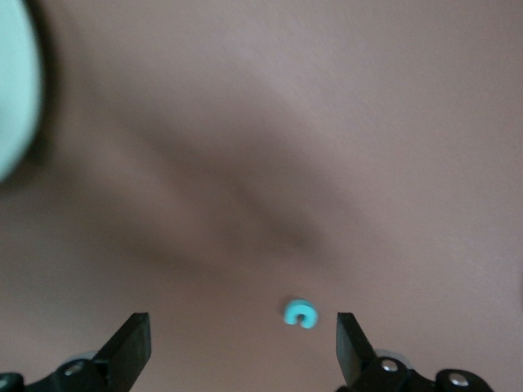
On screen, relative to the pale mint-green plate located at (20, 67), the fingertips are lower.
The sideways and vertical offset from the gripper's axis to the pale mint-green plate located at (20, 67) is 142 mm to the left and 142 mm up.
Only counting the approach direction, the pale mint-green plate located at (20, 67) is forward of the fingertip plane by 45 mm.
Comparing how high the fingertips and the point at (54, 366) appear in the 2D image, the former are higher.
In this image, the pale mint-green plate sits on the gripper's left.
